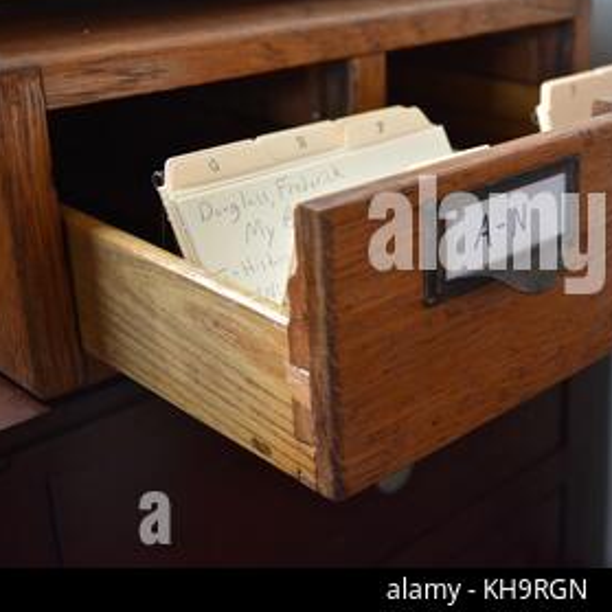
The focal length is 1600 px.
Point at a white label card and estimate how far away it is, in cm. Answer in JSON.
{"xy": [507, 231], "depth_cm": 71.2}
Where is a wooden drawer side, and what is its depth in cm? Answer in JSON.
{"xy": [189, 341], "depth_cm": 71.8}
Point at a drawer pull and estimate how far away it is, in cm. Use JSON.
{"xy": [525, 279], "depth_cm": 71.4}
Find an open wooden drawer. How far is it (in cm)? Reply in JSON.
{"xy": [354, 325], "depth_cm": 64.8}
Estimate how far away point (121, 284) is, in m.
0.748
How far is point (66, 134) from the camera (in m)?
0.987
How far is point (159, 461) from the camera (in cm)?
87.5
